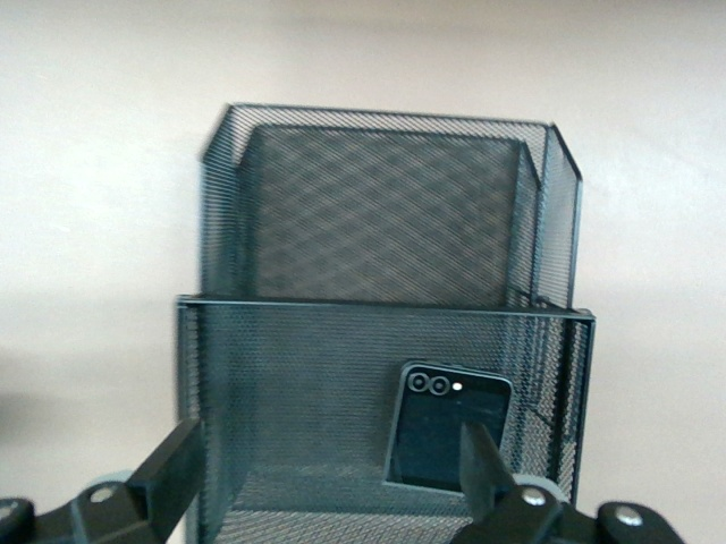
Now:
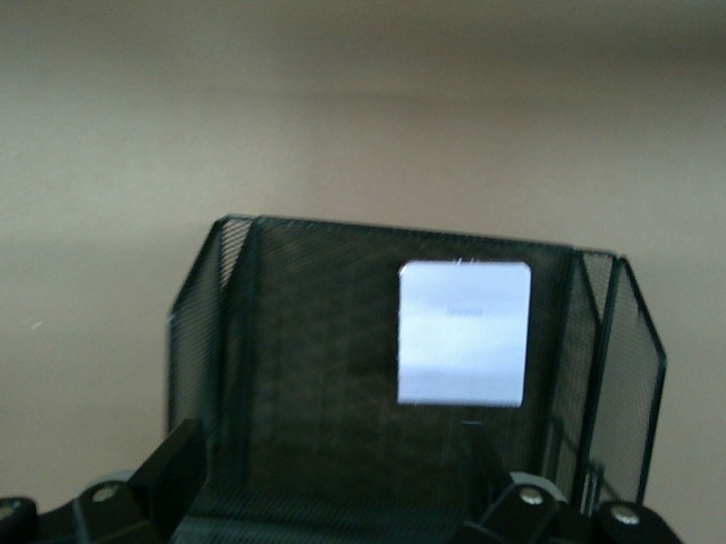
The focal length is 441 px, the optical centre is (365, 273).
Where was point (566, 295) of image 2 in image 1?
[516, 180]
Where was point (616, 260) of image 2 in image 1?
[547, 128]
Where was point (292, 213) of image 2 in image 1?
[286, 120]
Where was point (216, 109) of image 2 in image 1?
[219, 34]
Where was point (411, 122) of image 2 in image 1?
[383, 41]
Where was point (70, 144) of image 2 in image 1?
[93, 67]
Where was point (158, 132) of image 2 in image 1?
[170, 54]
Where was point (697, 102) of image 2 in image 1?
[610, 19]
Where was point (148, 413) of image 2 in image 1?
[166, 301]
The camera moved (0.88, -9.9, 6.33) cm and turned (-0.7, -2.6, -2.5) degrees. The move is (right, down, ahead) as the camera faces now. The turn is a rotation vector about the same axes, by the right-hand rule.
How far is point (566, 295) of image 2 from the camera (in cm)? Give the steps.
Same point in image 1: (516, 180)
Lens distortion: small
Corrected for the turn = (516, 180) rotated by (0.7, 2.6, 2.5) degrees = (543, 180)
Parallax in y = 180 − 295 = -115 px
Pixels from centre = 180 − 273 = -93 px
Depth = (focal length × move down − pixels from centre × move ahead) / parallax = (441 × (-9.9) − (-93) × 6.33) / (-115) = (-4365.9 − (-588.69)) / (-115) = -3777.21 / (-115) = 32.8 cm
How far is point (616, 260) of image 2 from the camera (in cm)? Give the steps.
Same point in image 1: (547, 128)
Lens distortion: small
Corrected for the turn = (547, 128) rotated by (0.7, 2.6, 2.5) degrees = (578, 128)
Parallax in y = 128 − 260 = -132 px
Pixels from centre = 128 − 273 = -145 px
Depth = (focal length × move down − pixels from centre × move ahead) / parallax = (441 × (-9.9) − (-145) × 6.33) / (-132) = (-4365.9 − (-917.85)) / (-132) = -3448.05 / (-132) = 26.1 cm
